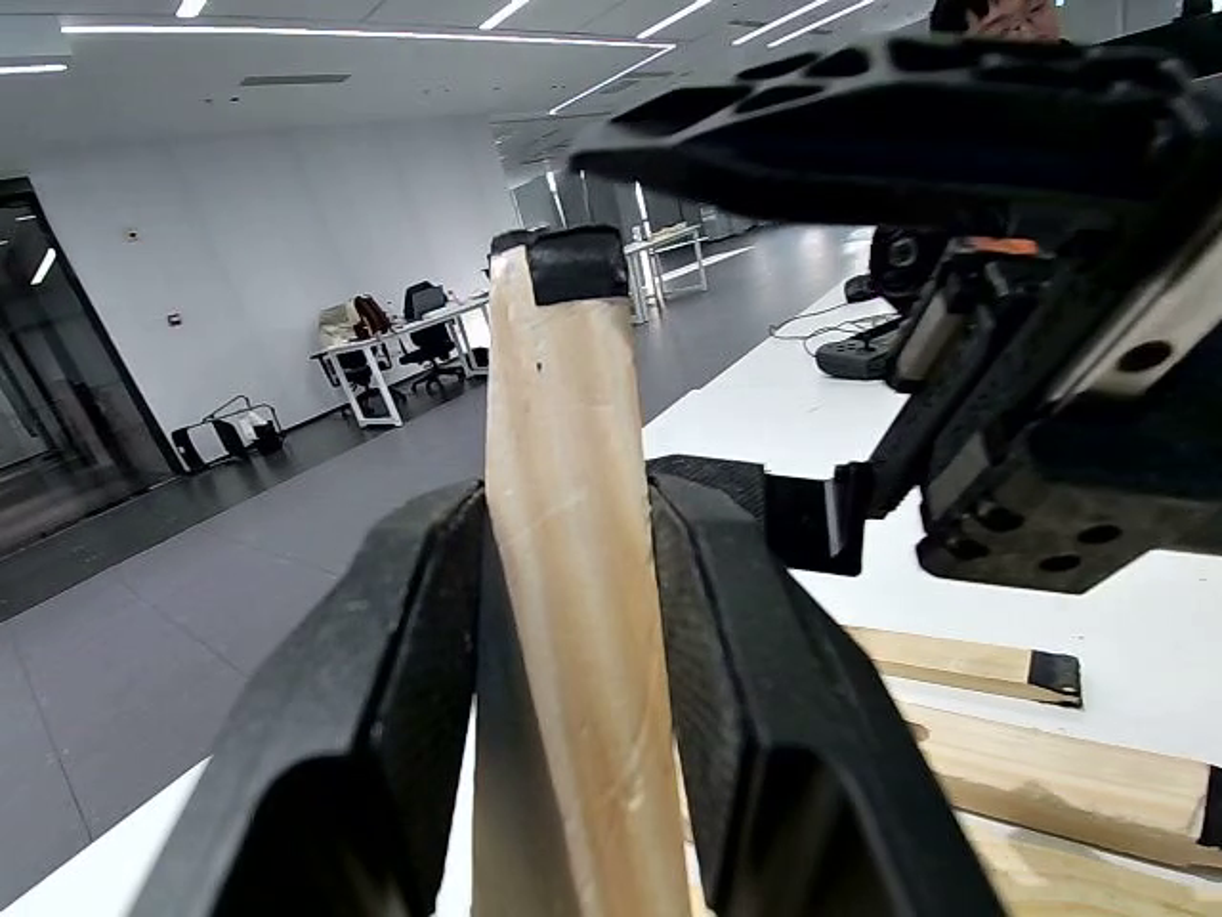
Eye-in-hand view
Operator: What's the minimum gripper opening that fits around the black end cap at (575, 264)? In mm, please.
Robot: 17 millimetres
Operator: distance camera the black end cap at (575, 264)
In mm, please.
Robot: 101 millimetres
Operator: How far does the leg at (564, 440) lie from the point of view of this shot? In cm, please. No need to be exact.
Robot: 10 centimetres
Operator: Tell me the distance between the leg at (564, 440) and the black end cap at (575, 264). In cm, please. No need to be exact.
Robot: 3 centimetres
